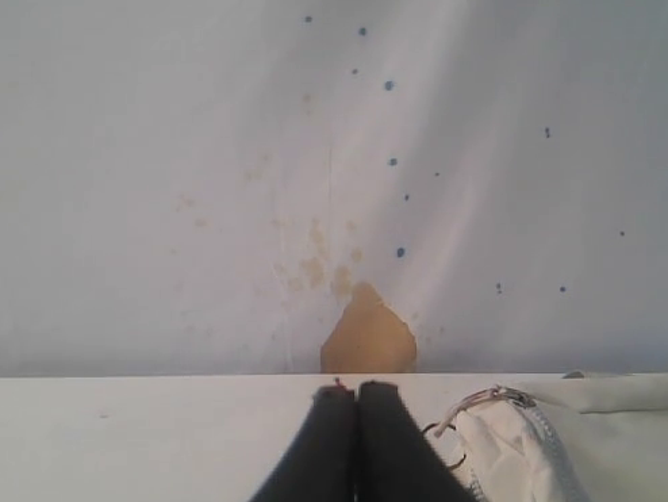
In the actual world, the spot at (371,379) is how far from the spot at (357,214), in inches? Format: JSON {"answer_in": 7.3}
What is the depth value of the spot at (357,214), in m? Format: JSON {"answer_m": 0.731}
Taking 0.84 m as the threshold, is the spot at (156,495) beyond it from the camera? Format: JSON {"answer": false}
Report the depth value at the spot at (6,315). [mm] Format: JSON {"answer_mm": 778}
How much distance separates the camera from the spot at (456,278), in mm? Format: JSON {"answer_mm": 744}
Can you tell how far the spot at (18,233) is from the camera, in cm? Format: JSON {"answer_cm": 75.1}
